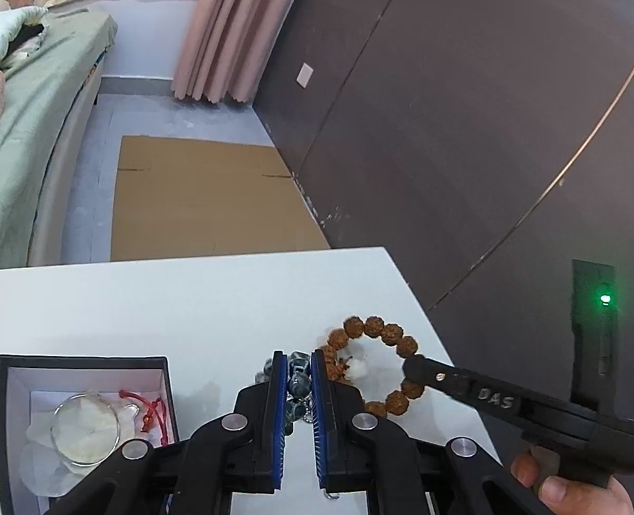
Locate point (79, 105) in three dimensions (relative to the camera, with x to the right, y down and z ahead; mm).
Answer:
(-674, -460, 670)

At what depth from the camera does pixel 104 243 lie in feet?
2.42

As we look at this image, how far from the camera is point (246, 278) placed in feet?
0.97

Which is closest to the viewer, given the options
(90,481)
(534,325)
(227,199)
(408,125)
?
(90,481)

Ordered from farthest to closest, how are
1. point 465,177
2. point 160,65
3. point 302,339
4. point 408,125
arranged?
point 160,65
point 408,125
point 465,177
point 302,339

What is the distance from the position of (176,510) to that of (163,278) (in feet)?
0.78

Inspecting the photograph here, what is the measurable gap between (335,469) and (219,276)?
0.24 meters

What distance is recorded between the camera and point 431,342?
0.34m

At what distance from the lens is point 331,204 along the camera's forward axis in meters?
1.10

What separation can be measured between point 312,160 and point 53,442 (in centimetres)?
118.5

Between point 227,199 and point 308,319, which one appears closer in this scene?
point 308,319

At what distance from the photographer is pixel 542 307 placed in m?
0.53

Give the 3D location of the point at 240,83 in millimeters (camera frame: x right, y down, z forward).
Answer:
(-374, -896, 1448)

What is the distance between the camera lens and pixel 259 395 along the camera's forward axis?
9.1 cm

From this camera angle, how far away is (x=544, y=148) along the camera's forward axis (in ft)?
1.68

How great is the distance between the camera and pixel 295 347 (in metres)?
0.27

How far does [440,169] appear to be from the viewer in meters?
0.74

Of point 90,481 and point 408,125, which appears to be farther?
point 408,125

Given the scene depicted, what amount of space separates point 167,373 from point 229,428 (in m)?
0.10

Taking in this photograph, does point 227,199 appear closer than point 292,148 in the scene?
Yes

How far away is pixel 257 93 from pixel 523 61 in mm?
1406

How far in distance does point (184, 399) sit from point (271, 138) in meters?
1.44

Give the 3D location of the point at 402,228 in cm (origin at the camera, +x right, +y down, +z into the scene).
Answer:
(23.1, -8.0, 84.9)
